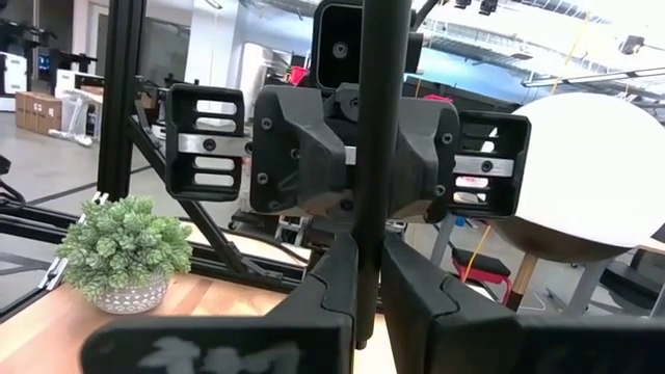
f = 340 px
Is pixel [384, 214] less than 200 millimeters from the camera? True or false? True
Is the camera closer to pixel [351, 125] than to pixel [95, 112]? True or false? True
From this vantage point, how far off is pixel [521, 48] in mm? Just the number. 4398
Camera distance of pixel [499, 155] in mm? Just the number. 181
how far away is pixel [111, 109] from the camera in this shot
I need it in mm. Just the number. 487
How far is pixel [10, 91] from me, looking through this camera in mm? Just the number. 3916
